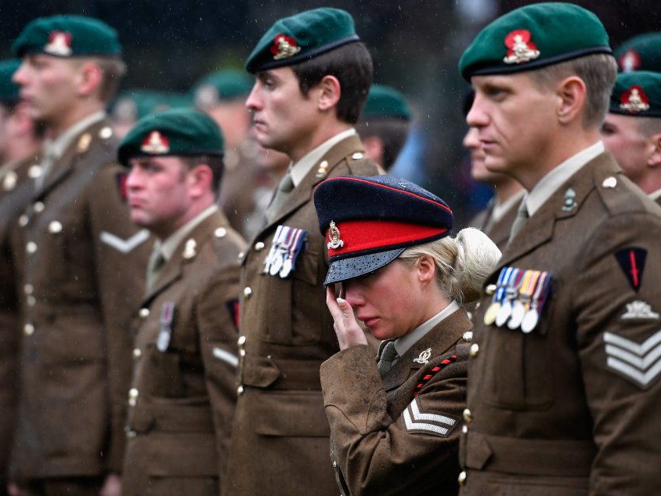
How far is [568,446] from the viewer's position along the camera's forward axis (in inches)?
243

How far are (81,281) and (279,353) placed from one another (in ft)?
14.5

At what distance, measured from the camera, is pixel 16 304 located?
50.6ft

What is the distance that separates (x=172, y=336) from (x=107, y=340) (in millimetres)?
2225

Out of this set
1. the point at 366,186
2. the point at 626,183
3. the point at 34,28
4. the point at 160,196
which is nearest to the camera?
the point at 626,183

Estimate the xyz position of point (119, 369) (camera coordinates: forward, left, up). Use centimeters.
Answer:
(1328, 112, -64)

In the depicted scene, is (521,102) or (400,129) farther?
(400,129)

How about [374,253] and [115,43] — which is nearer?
[374,253]

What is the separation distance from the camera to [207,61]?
32.3 m

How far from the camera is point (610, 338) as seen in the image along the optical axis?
233 inches

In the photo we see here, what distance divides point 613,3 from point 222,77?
9681 millimetres

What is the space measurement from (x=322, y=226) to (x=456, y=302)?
51 cm

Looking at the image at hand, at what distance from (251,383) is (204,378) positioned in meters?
1.65

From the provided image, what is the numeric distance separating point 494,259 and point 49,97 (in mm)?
7399

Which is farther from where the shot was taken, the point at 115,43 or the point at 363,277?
the point at 115,43

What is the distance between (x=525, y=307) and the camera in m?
6.25

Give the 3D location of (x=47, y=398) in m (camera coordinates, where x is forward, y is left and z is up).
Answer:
(13.84, 1.57, -0.83)

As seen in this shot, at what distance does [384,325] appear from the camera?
749 centimetres

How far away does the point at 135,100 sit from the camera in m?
26.3

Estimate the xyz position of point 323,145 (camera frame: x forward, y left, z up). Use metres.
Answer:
(9.90, 0.03, 0.41)

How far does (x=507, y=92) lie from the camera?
21.5 feet

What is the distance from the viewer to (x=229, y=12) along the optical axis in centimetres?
3004

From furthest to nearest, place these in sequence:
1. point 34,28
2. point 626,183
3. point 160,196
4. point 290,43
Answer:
1. point 34,28
2. point 160,196
3. point 290,43
4. point 626,183
